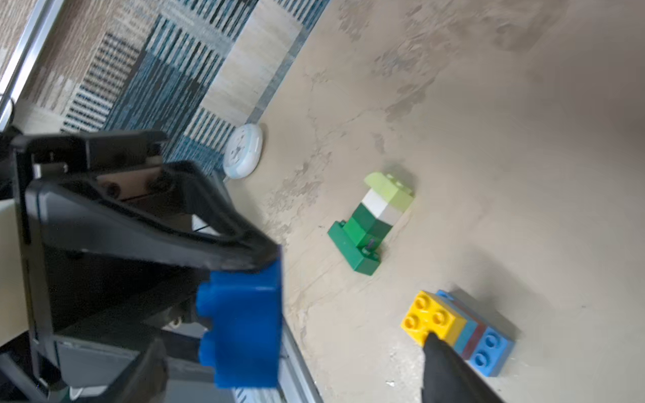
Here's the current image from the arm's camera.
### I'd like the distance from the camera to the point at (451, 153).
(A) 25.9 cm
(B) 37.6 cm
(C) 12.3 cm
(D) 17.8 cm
B

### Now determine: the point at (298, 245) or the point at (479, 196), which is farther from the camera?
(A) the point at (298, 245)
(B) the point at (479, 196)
A

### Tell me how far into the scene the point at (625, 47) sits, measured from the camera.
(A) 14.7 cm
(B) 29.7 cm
B

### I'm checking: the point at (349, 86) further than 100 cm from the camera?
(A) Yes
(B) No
B

